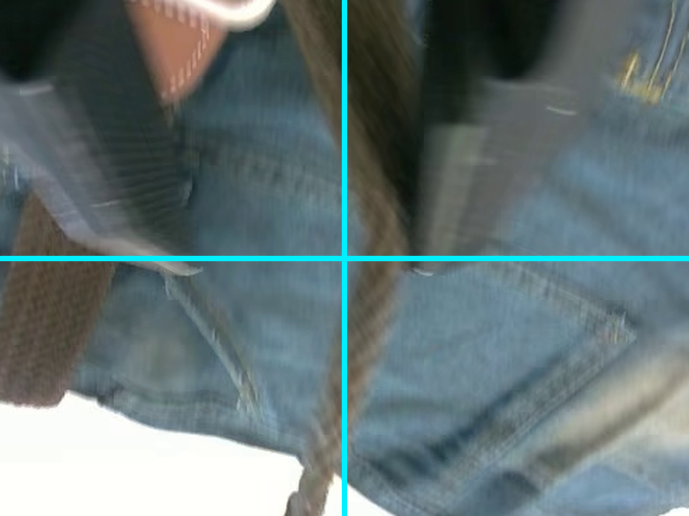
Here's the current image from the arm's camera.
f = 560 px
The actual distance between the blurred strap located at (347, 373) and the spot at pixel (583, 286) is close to 18.1 cm.
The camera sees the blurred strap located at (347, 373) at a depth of 8.7 cm.
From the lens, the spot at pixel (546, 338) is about 25.5 cm away.
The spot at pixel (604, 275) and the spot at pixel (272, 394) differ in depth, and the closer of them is the spot at pixel (604, 275).
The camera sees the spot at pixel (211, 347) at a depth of 24.4 cm.
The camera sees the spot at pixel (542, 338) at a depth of 25.5 cm.
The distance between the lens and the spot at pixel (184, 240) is 9.3 cm.
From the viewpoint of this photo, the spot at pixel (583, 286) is 23.6 cm away.
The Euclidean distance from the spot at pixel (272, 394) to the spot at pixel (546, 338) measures 13.4 cm.
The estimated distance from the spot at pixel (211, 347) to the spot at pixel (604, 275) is 17.2 cm.
